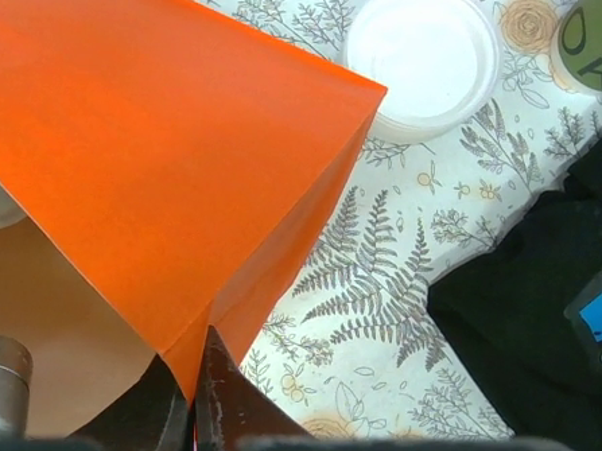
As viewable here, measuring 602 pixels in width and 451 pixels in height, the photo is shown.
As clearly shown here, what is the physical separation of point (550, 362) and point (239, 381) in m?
0.300

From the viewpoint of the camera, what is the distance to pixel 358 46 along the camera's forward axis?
374 millimetres

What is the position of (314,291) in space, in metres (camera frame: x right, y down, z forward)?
(0.008, 0.043, 0.388)

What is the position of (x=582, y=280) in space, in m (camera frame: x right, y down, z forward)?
(0.155, 0.032, 0.357)

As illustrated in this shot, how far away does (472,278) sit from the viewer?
376 millimetres

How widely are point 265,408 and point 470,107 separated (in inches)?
12.55

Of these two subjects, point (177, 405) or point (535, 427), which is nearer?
point (177, 405)

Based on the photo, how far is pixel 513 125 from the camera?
0.420 metres

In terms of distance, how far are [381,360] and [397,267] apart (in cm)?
6.1

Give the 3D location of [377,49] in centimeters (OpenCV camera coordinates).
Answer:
(4.5, -10.7, 37.6)

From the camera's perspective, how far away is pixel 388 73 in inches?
14.80

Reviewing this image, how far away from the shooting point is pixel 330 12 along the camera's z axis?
1.365 feet

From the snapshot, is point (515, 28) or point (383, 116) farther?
point (515, 28)

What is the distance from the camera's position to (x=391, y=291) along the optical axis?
394mm

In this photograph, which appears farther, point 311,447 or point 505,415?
point 505,415

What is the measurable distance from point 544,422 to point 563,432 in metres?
0.011

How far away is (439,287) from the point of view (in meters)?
0.384

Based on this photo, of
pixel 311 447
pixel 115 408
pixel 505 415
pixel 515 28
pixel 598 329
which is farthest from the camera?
pixel 515 28

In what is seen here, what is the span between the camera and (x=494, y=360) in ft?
1.218

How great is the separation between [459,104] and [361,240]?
101 mm

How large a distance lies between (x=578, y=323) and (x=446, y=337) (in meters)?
0.074

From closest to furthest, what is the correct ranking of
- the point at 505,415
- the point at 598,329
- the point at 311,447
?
the point at 311,447 < the point at 598,329 < the point at 505,415

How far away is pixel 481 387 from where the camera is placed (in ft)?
1.267
